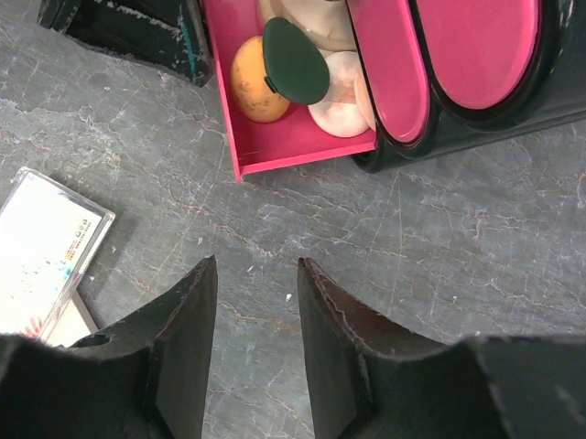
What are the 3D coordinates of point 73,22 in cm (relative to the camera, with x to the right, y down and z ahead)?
(-9.5, -8.6, 16.3)

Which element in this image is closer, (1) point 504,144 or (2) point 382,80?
(2) point 382,80

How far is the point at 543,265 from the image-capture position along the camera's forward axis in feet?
1.02

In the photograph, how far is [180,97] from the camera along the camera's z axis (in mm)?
266

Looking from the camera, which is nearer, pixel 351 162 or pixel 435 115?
pixel 435 115

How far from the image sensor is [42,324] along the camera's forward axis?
0.22 m

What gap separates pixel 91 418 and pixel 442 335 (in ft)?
0.95

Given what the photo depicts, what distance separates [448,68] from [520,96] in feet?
0.11

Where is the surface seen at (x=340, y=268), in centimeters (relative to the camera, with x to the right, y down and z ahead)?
(3.3, 3.5, 28.4)

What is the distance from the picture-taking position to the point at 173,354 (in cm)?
7.1

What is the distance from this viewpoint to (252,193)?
0.898 ft

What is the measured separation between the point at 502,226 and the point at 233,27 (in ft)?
0.78

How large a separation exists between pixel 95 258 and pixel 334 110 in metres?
0.18

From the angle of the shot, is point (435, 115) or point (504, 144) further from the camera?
point (504, 144)

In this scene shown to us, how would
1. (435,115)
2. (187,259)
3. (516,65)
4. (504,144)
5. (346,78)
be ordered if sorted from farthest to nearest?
1. (504,144)
2. (187,259)
3. (346,78)
4. (435,115)
5. (516,65)

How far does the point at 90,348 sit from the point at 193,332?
0.103 feet

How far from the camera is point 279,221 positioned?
0.28 metres

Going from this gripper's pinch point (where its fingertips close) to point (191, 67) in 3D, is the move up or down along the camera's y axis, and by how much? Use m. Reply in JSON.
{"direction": "up", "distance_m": 0.098}

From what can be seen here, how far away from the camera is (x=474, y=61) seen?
0.492 ft

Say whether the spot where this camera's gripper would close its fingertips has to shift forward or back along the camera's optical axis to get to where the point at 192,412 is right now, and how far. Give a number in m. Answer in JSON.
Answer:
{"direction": "back", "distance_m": 0.057}

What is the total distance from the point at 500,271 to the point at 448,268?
0.04 meters

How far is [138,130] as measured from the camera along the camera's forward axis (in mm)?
261

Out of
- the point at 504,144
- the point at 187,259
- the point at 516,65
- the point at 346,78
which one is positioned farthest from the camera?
the point at 504,144

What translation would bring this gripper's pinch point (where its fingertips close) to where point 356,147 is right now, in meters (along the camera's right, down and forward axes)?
(0.051, -0.060, 0.090)

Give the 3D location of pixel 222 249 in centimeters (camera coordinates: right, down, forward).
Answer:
(-4.9, 2.0, 27.0)

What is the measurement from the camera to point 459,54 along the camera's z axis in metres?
0.16

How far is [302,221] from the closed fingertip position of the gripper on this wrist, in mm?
133
